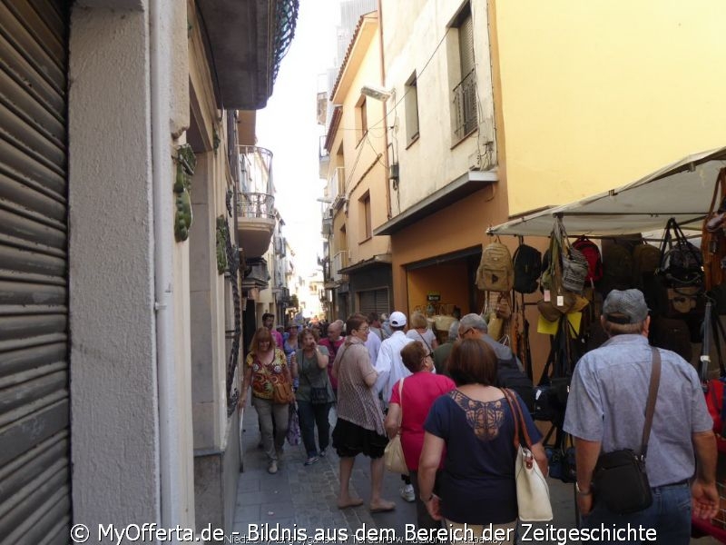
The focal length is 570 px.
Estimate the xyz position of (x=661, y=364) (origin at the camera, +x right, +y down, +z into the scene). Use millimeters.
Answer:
(1492, 461, 2857)

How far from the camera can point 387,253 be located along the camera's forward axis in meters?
14.2

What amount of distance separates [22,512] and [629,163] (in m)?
7.96

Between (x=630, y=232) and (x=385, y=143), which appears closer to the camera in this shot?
(x=630, y=232)

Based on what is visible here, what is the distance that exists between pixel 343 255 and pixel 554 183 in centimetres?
1433

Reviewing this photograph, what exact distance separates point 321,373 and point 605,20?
6154 millimetres

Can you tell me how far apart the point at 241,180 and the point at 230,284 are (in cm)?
810

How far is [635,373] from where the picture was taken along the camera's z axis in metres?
2.86

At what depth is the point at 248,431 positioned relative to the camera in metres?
9.23

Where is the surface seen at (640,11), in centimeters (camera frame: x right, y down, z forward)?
(384, -362, 791)

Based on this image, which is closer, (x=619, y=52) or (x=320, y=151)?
(x=619, y=52)

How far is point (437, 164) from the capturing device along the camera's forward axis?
10156 millimetres

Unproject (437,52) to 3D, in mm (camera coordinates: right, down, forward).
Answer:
(1306, -3839, 9961)

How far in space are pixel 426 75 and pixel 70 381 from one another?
9736 millimetres

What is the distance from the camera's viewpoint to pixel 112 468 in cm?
213

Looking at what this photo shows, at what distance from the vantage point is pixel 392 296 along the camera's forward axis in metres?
14.1

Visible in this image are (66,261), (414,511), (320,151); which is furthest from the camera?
(320,151)

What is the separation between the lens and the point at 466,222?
9.12 m

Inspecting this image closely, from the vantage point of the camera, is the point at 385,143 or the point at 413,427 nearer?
the point at 413,427

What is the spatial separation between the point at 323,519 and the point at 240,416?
2.17 m

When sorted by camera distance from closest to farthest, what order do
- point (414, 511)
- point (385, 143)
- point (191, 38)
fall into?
point (191, 38) < point (414, 511) < point (385, 143)

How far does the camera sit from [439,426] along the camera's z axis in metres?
3.04

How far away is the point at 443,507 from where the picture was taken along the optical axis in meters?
3.12
